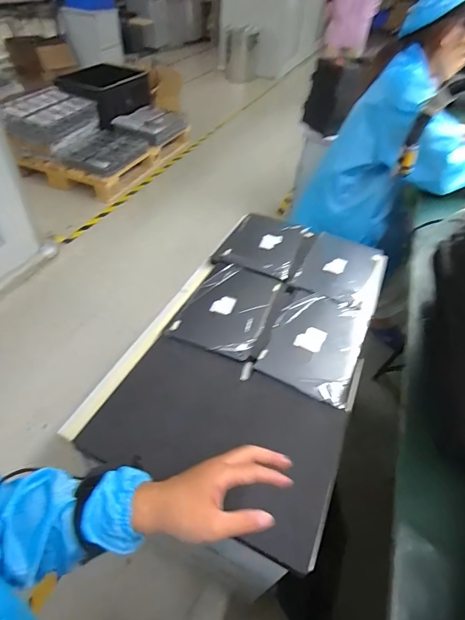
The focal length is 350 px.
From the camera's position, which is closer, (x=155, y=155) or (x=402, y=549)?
(x=402, y=549)

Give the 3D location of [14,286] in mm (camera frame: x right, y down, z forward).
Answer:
(-980, -106, 1577)

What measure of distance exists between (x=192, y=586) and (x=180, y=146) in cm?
249.7

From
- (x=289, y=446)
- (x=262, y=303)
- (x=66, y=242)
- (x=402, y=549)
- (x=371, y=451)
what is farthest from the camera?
(x=66, y=242)

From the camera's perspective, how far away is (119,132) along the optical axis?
211.9 cm

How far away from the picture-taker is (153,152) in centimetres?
229.3

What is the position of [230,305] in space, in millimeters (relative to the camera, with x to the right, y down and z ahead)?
(-3, -9, 759)

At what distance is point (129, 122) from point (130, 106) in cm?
28.1

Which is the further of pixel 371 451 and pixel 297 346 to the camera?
pixel 371 451

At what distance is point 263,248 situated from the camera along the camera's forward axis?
2.967ft

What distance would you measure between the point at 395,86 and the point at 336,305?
0.66 m

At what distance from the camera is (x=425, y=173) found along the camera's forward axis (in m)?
0.90

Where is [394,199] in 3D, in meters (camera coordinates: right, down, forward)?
(0.503, -0.343, 1.087)

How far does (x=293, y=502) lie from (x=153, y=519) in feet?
0.80

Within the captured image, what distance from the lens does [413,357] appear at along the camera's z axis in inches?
24.62

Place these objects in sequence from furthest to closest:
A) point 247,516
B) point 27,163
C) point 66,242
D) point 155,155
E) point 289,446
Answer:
1. point 155,155
2. point 27,163
3. point 66,242
4. point 289,446
5. point 247,516

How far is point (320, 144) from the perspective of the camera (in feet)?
5.25

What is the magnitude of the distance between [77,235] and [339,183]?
53.72 inches

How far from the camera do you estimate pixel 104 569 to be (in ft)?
3.10

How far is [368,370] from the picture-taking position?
1465mm

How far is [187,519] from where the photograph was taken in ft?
1.18

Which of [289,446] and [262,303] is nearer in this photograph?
[289,446]

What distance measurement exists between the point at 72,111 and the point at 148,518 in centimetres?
215.2
